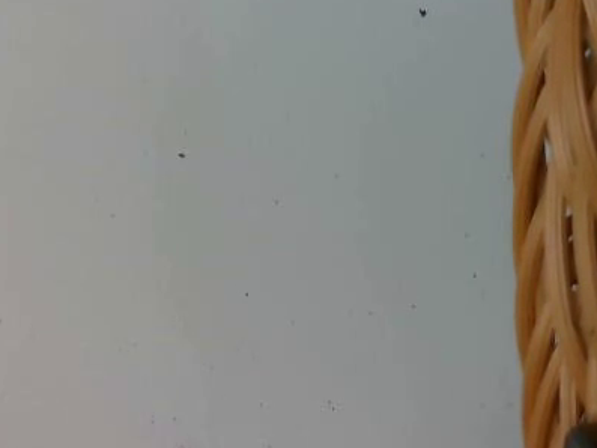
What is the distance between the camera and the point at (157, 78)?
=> 25.9 centimeters
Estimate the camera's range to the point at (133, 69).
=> 25.7 centimeters
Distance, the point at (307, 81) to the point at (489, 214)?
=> 7.8 centimeters
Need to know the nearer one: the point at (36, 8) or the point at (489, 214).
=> the point at (36, 8)
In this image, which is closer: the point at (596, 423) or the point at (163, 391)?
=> the point at (596, 423)
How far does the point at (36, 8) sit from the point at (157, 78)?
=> 3.6 centimeters
